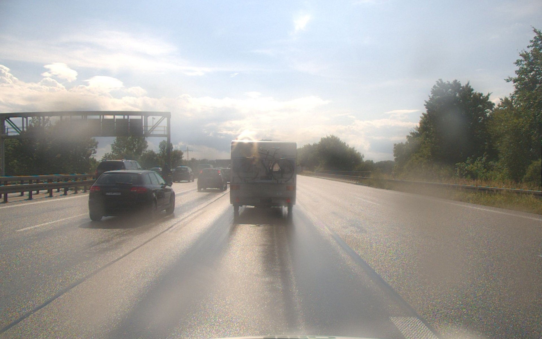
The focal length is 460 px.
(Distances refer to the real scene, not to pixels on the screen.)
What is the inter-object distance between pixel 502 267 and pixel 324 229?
193 inches

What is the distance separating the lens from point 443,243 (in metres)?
9.49

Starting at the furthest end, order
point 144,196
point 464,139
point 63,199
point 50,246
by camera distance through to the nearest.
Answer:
1. point 464,139
2. point 63,199
3. point 144,196
4. point 50,246

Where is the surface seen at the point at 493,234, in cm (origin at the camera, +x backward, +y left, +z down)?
(-1076, -515, 153)

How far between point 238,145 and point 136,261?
7.55 m

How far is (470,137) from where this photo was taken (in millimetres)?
36526

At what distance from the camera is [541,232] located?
37.4 feet

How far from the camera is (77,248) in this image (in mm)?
8629

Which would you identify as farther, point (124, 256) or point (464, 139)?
point (464, 139)

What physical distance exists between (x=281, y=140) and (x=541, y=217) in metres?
8.90

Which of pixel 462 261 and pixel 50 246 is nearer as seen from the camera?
pixel 462 261

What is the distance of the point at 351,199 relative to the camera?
2365 centimetres

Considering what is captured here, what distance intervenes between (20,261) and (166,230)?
3.97 meters

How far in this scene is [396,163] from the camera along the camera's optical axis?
204 feet

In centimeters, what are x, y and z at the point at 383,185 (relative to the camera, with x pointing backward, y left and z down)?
(-4030, -959, 156)

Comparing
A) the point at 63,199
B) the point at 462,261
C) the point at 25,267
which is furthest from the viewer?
the point at 63,199

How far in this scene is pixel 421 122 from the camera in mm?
46384

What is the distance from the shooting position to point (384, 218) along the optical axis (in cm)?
1421

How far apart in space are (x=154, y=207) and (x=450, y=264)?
826 centimetres

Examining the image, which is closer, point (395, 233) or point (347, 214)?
point (395, 233)

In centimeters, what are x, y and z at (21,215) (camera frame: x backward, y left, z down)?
(-1381, 770, 142)

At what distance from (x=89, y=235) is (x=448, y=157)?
31872 millimetres

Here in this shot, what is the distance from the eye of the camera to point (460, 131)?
3589 centimetres
